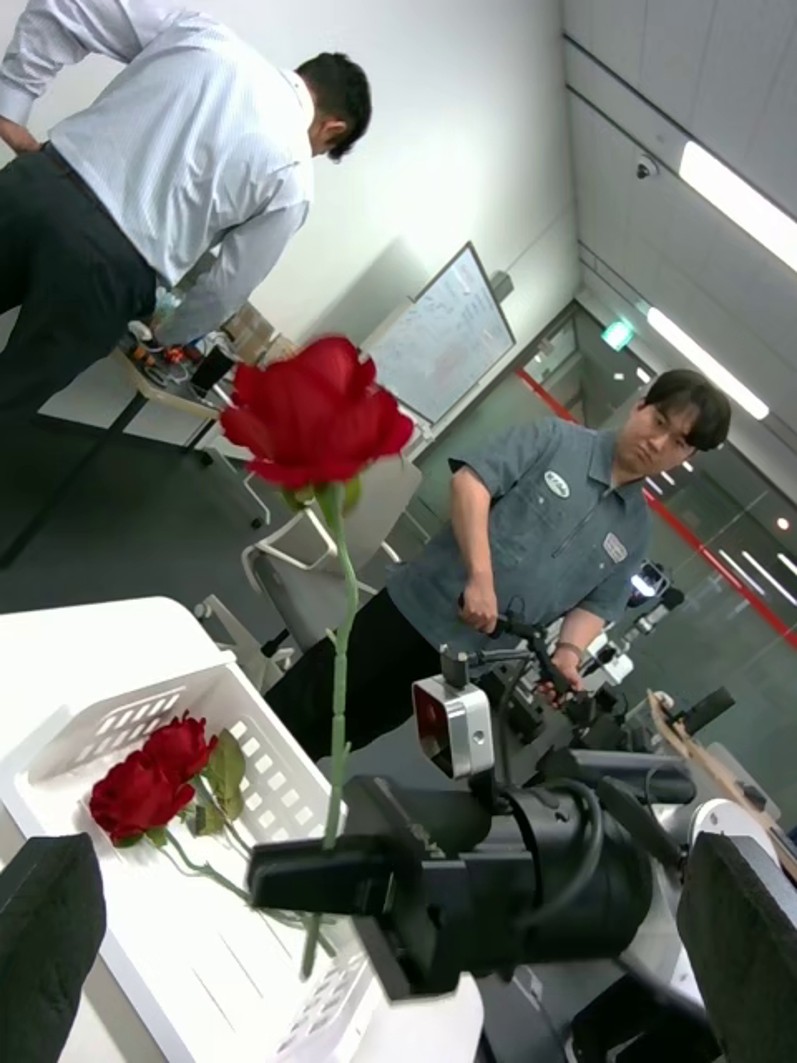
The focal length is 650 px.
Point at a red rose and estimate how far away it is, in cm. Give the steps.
Location: (133, 794)
Endpoints: (112, 770), (162, 825)
Apparent size = √((162 - 112)² + (825 - 770)²) = 74 px
Real size ≈ 7.2 cm
Depth = focal length · real size / apparent size = 650 · 7.2 / 74 = 63.2 cm
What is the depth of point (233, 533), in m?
3.381
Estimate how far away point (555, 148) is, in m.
3.937
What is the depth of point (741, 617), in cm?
521.7
